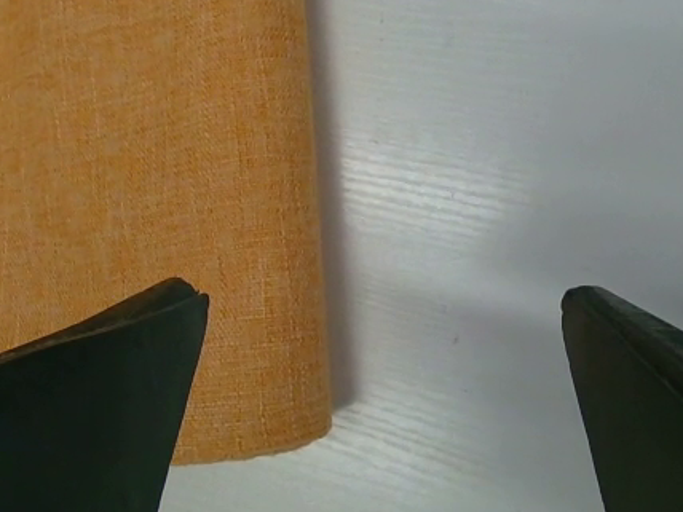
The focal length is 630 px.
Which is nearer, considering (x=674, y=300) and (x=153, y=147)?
(x=674, y=300)

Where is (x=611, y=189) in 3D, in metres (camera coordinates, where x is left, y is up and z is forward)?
(-0.111, 0.027, 0.248)

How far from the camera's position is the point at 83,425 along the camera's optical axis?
0.098m

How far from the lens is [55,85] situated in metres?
0.285

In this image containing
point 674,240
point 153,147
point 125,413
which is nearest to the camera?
point 125,413

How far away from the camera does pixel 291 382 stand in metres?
0.257

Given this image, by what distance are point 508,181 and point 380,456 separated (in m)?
0.129

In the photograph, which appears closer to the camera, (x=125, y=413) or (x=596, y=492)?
(x=125, y=413)

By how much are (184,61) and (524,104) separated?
0.144m

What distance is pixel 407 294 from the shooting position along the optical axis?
268mm

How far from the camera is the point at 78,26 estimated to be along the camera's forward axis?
0.280 meters

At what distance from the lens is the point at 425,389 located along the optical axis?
0.874ft

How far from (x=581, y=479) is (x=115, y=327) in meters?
0.213

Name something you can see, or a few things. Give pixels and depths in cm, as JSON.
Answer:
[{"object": "matte dinner table", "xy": [602, 63], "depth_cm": 24.8}]

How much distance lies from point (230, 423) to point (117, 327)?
0.501 ft

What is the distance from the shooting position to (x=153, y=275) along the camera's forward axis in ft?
0.883

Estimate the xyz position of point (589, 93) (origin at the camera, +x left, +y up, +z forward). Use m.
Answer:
(-0.103, 0.067, 0.249)

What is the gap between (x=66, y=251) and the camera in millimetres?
282
